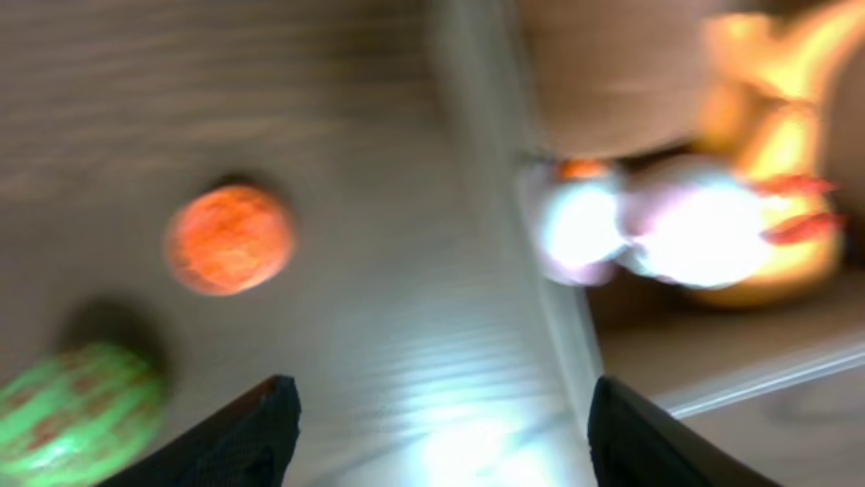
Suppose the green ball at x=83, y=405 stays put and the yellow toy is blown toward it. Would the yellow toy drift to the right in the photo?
no
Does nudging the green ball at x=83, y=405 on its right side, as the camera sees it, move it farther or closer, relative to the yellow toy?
farther
